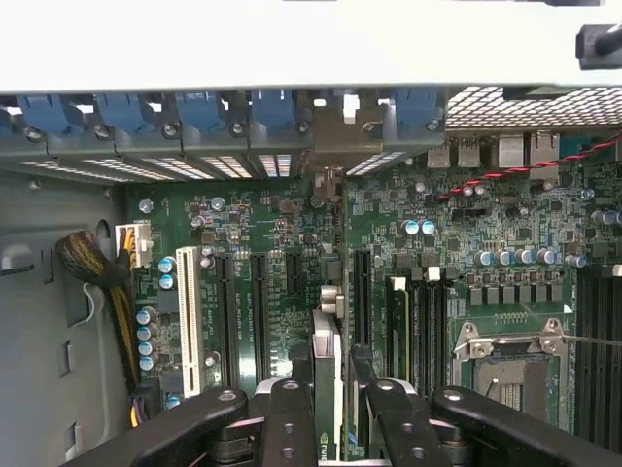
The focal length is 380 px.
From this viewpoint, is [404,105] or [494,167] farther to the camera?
[494,167]

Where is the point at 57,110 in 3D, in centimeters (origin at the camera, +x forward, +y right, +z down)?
(10.1, -6.7, -3.4)

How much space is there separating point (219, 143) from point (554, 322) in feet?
0.78

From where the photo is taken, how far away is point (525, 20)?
0.08 metres

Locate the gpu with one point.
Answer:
(328, 365)

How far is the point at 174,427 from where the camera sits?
8.2 cm

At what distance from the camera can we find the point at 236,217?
0.738 ft

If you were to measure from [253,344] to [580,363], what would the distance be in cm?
20.8

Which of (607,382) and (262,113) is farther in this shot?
(607,382)

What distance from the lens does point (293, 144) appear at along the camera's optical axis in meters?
0.12

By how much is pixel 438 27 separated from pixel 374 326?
18.4 centimetres

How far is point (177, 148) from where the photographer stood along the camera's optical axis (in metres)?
0.12

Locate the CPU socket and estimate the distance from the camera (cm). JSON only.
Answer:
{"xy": [505, 365], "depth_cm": 23.9}

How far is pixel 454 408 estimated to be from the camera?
93mm

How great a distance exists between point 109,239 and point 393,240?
6.41 inches

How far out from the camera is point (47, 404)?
155 millimetres

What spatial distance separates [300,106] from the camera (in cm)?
11.5

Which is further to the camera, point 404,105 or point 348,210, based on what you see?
point 348,210

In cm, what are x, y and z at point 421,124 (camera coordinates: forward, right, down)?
(11.8, 3.4, -3.5)
